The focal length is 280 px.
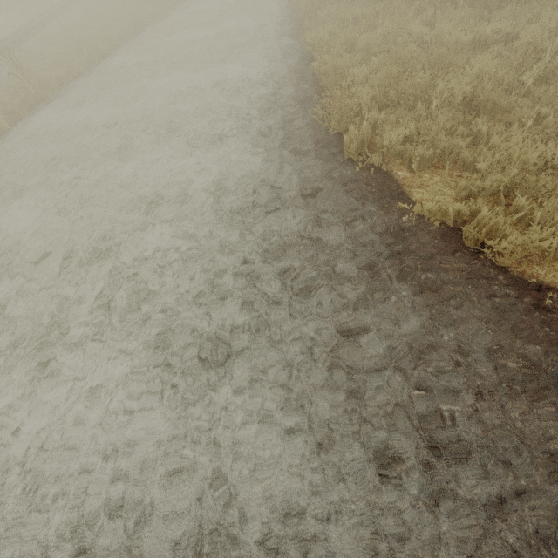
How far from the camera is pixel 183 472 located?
9.15 feet

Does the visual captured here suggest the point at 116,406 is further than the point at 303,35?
No

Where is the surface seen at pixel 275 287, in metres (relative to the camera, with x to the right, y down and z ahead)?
(-0.05, 0.11, 3.79)

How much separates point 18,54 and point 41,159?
11.6 metres

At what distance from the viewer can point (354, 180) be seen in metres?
4.58

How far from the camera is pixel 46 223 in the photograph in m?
6.02

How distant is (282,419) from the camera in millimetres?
2857

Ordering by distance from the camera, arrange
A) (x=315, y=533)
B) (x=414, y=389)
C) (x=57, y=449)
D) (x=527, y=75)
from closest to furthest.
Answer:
(x=315, y=533) → (x=414, y=389) → (x=57, y=449) → (x=527, y=75)

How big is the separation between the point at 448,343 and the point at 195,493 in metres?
2.92

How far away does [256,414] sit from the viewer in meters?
2.94

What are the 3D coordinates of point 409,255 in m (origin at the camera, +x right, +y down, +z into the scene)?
(1.66, -0.29, 3.56)

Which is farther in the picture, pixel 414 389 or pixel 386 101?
pixel 386 101

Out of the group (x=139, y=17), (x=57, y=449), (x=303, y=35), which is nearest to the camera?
(x=57, y=449)

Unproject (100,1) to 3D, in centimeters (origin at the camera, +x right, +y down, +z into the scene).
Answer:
(-1256, -1956, 1966)

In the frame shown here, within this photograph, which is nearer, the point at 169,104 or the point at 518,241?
the point at 518,241

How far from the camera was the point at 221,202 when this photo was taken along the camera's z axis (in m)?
5.07

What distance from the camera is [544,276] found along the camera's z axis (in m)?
2.96

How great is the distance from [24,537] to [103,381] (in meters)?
1.52

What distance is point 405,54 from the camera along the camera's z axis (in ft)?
19.0

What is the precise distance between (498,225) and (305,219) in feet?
7.90

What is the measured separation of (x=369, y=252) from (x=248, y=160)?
3.31 metres

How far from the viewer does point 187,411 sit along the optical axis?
3.12 m

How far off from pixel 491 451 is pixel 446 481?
463mm
